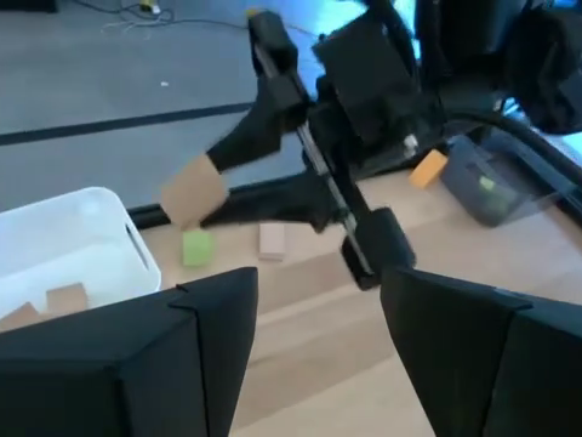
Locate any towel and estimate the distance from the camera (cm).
No towel visible

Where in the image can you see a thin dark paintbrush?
Not visible

The spot at (x=138, y=187) or the tan block near (x=272, y=240): which one is farther away from the camera?
spot at (x=138, y=187)

Depth-wise, the orange block near (x=431, y=169) or the spot at (x=491, y=329): which comes first?
spot at (x=491, y=329)

